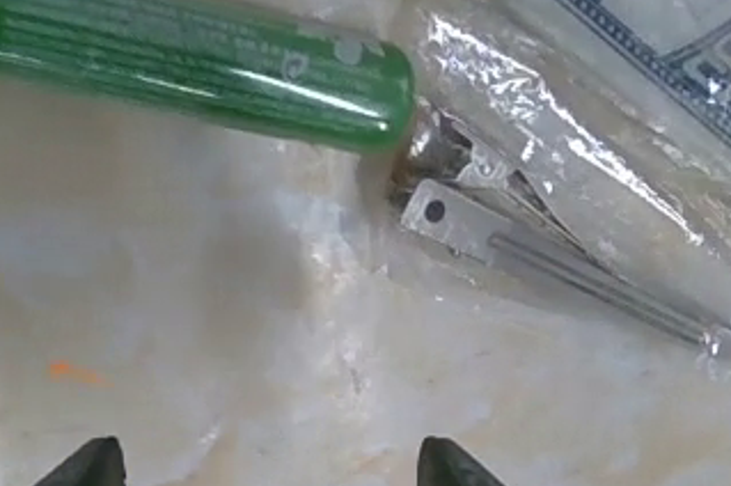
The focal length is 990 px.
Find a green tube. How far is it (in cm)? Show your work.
Pixel: (294, 79)
Edges: (179, 108), (203, 0)
Apparent span = sqrt((203 - 179)**2 + (108 - 0)**2) = 111 px
Actual span ~ 1.6 cm
Depth = focal length * actual span / apparent span = 990 * 1.6 / 111 = 14.3 cm
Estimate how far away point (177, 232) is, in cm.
17.4
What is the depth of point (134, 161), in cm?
16.8
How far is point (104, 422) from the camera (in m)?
0.184
